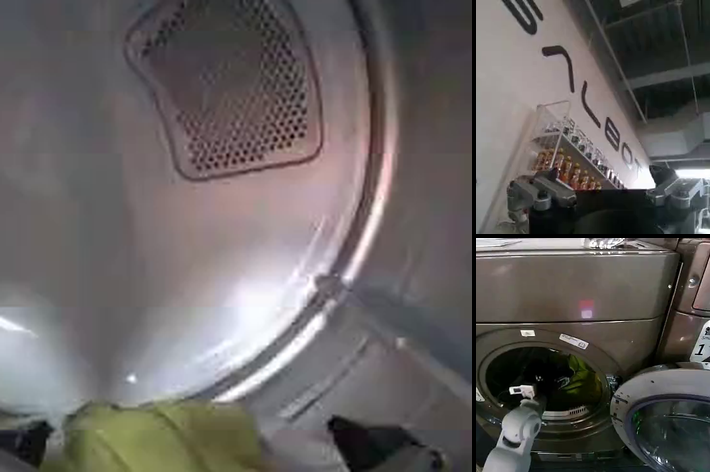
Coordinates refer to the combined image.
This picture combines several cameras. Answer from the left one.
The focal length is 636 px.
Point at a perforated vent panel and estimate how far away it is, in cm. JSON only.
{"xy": [225, 64], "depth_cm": 64.3}
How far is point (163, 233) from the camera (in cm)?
68.9
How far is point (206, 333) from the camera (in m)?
0.714
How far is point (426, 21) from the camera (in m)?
0.553
